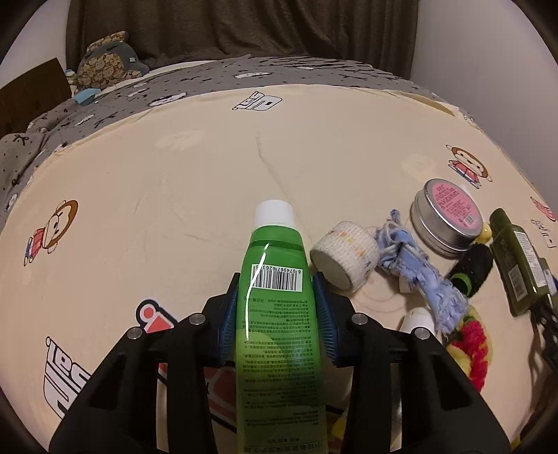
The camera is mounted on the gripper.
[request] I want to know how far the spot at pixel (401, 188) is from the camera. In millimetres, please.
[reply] around 176 millimetres
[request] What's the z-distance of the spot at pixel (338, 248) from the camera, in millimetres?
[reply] around 101 millimetres
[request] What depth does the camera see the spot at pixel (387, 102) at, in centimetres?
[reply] around 34.3 centimetres
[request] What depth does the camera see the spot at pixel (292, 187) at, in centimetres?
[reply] around 17.2 centimetres
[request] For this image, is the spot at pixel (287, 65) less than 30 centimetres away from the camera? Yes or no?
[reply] no
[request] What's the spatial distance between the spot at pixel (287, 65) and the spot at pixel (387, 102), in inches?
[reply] around 17.2 inches
